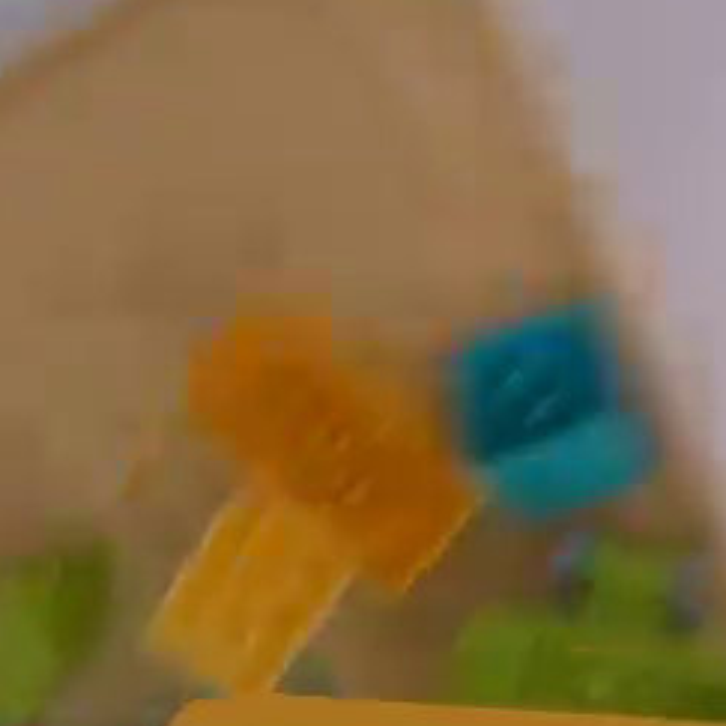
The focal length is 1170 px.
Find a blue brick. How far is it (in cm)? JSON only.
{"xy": [551, 431], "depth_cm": 23.9}
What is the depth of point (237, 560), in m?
0.257
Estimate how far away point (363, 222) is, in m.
0.252
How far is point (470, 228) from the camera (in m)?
0.248
